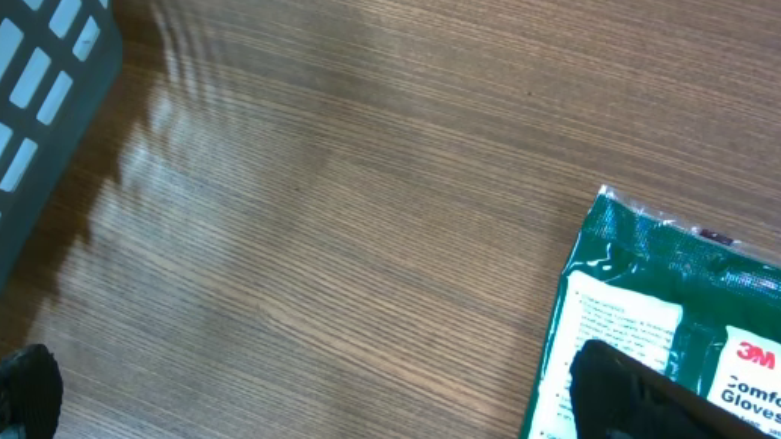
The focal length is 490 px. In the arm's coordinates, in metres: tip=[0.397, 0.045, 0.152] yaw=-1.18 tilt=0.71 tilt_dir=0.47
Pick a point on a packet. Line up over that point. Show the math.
Packet: at (669, 293)
Spot straight below the gripper: (336, 343)
Error right in the picture ≈ 0.162 m
Error up in the picture ≈ 0.025 m
Picture right, in the arm's axes = (cos(yaw), sin(yaw)) = (cos(-1.18), sin(-1.18)) = (0.381, -0.925)
Picture up, in the arm's axes = (-sin(yaw), cos(yaw)) = (0.925, 0.381)
Move = error right * picture right + error up * picture up = 0.162 * (0.381, -0.925) + 0.025 * (0.925, 0.381) = (0.085, -0.140) m
Goal = tip + move = (0.397, 0.045) + (0.085, -0.140) = (0.482, -0.095) m
Length of the move = sqrt(0.085^2 + (-0.140)^2) = 0.164 m
Lined up before moving (within 0.02 m)? 0.164 >= 0.02, so no
